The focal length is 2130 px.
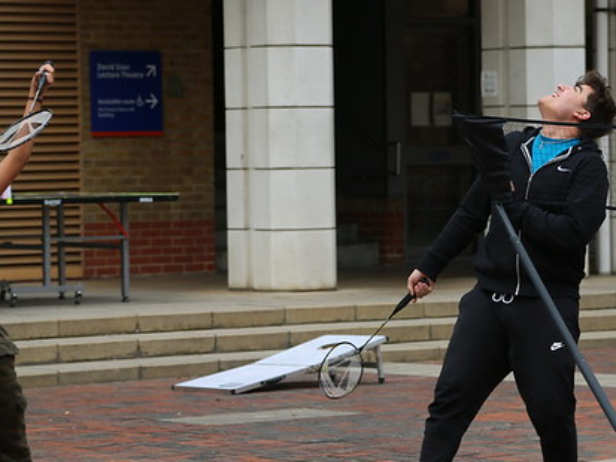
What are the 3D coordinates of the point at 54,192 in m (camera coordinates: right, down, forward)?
(-2.44, -0.37, 20.45)

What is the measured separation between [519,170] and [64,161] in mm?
12186

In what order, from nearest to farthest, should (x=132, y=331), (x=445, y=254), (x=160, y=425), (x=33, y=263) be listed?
1. (x=445, y=254)
2. (x=160, y=425)
3. (x=132, y=331)
4. (x=33, y=263)

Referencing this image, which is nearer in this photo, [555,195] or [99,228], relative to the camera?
[555,195]

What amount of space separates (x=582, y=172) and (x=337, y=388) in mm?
3768

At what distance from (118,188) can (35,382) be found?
6.34 metres

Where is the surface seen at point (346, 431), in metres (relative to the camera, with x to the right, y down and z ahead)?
(0.22, 1.12, 11.95)

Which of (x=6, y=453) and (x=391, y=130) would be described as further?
(x=391, y=130)

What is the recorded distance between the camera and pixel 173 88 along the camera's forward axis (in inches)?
829

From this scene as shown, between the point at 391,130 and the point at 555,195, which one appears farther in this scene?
the point at 391,130

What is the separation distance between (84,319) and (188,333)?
2.76 ft

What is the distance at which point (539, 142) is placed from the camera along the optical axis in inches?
345

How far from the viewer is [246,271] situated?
734 inches

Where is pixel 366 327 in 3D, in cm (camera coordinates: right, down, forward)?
(46, 76, 1680)

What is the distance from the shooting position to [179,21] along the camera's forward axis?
69.1 ft

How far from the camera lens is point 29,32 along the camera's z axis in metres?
20.1

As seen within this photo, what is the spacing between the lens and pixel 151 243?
68.6 feet

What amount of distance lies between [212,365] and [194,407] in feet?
6.72

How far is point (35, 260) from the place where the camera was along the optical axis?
20.3 meters

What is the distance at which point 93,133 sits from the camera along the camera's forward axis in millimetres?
20524

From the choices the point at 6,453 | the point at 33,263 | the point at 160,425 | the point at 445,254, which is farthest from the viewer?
the point at 33,263

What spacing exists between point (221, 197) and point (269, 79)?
4252 mm

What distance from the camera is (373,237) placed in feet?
73.6
